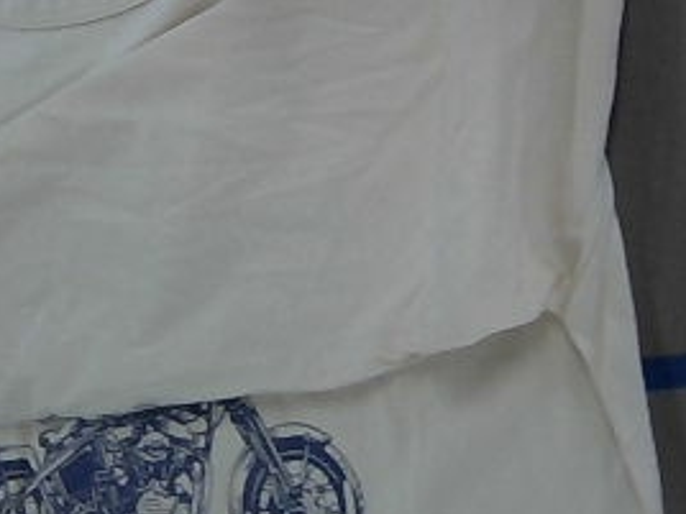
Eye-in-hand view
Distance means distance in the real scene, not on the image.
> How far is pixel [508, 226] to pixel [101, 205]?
163 mm
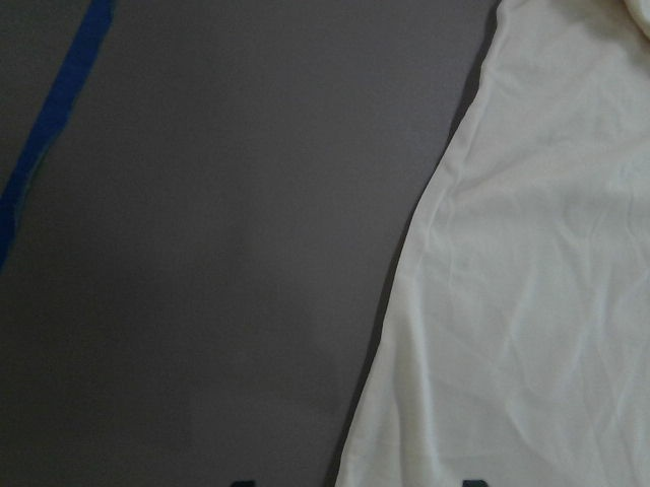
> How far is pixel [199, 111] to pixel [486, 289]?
152 mm
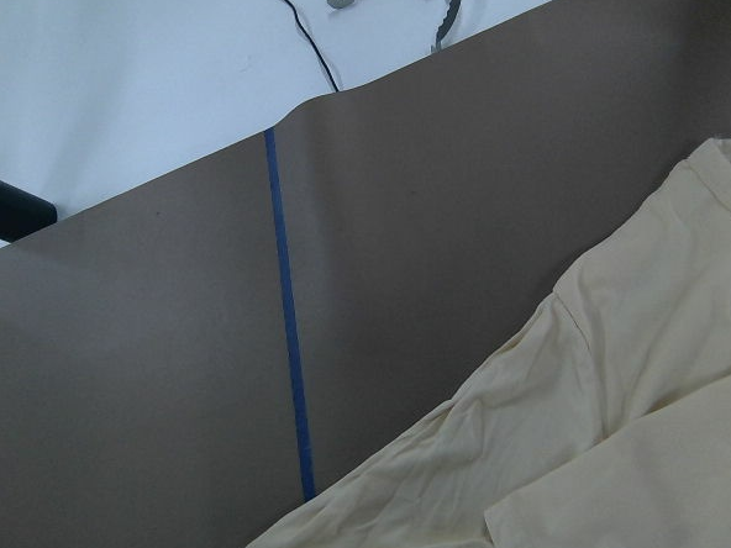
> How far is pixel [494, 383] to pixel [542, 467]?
58 mm
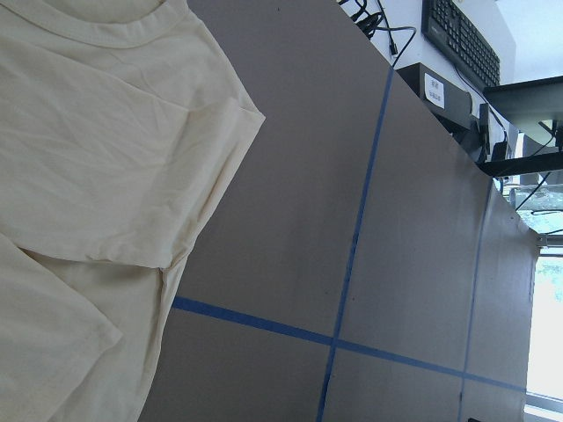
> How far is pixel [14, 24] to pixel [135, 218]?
150 mm
